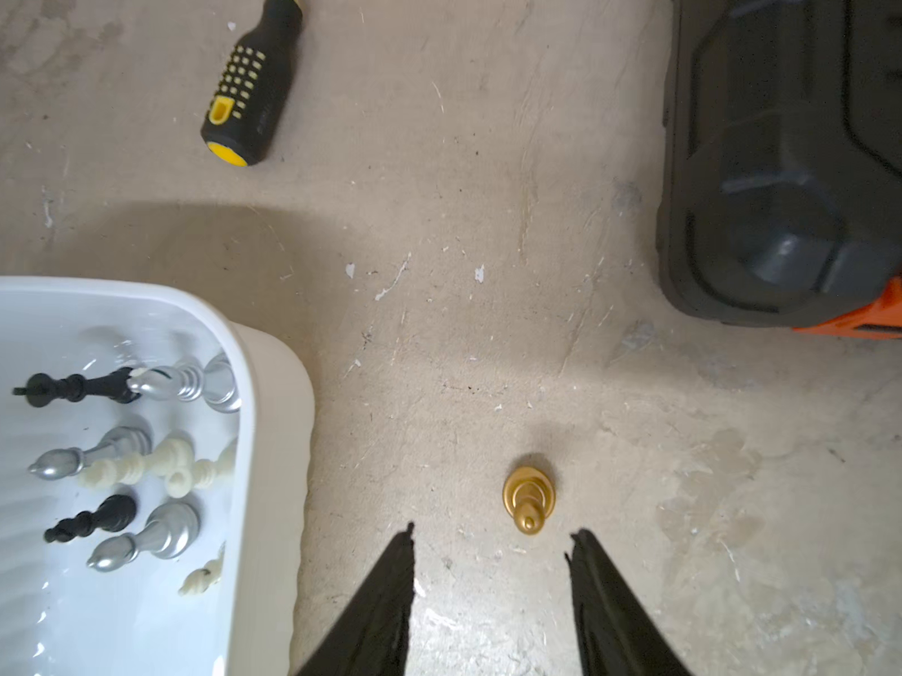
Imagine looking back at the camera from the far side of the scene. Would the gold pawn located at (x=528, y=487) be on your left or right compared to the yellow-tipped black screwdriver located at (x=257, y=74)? left
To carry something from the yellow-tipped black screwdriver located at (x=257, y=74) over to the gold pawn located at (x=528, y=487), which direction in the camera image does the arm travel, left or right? right
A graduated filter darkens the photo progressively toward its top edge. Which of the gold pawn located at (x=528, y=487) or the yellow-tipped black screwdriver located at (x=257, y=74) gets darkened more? the yellow-tipped black screwdriver
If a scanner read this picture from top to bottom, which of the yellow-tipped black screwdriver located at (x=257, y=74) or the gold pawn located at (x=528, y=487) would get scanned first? the yellow-tipped black screwdriver
